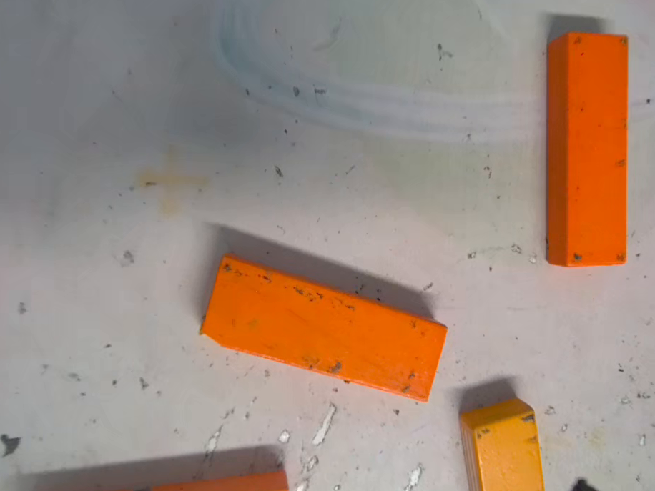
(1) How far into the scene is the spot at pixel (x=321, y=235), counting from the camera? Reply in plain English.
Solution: That's 189mm.
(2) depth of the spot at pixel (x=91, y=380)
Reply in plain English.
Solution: The camera is 181mm from the spot at pixel (x=91, y=380).
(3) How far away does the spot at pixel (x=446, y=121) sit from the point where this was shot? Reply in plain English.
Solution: 192mm or so.
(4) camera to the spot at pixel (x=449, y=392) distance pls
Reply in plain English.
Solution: Roughly 203mm.
